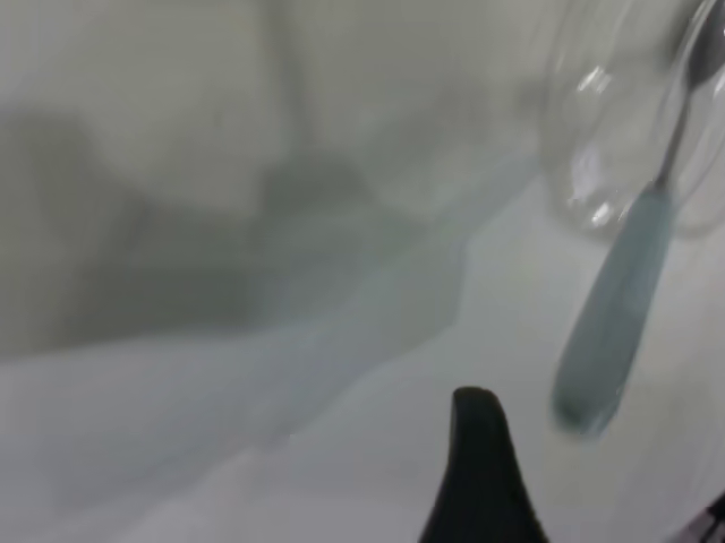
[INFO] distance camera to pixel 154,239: 11.1 cm
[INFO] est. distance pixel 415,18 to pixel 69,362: 8.6 cm
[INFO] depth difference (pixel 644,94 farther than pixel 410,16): 6.5 cm
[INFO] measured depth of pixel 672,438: 32.7 cm
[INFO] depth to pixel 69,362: 10.9 cm
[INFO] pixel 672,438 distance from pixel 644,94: 19.4 cm
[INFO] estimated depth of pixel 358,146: 13.3 cm
